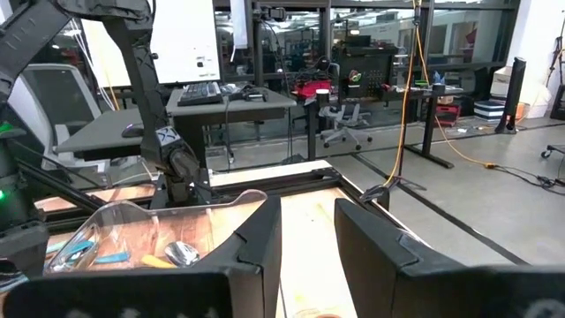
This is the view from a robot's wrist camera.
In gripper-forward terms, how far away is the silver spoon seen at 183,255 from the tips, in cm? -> around 27.9 cm
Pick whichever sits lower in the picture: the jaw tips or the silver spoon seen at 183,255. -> the silver spoon seen at 183,255
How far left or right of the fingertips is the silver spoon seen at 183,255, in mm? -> left: 182 mm
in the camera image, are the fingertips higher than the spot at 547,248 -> yes
